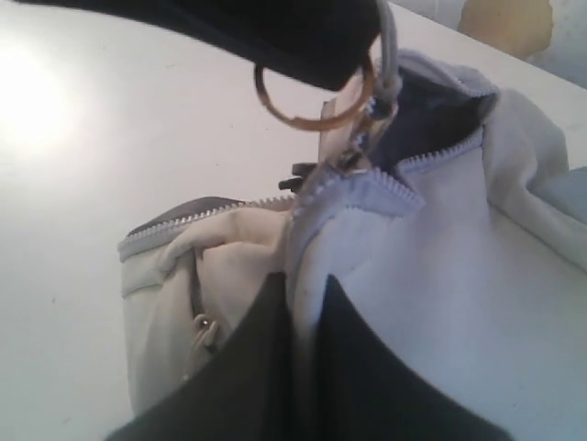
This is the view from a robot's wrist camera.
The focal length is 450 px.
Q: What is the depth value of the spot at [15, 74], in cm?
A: 53.4 cm
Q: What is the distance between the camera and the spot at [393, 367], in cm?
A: 7.6 cm
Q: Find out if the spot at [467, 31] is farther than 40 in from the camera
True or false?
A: false
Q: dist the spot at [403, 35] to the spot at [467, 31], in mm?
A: 95 mm
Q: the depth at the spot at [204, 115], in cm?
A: 47.6 cm
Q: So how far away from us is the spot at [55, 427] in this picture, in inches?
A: 11.0 in
